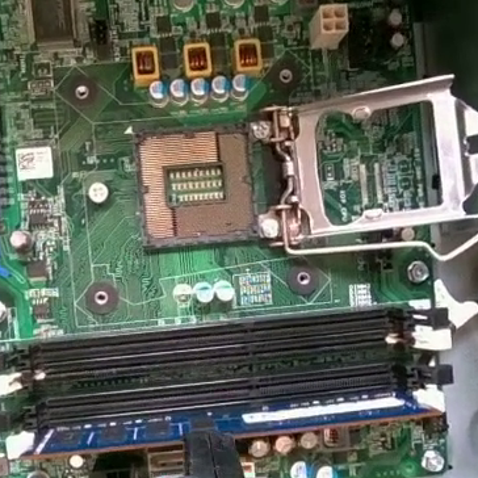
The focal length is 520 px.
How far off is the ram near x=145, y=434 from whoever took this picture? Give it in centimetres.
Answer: about 17.2 centimetres
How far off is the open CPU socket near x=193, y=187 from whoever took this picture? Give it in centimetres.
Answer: about 18.9 centimetres
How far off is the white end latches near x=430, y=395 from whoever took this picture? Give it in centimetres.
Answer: about 17.9 centimetres
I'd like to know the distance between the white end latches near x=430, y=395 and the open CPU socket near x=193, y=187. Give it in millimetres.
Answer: about 111 millimetres
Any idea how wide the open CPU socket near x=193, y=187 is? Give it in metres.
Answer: about 0.040 metres
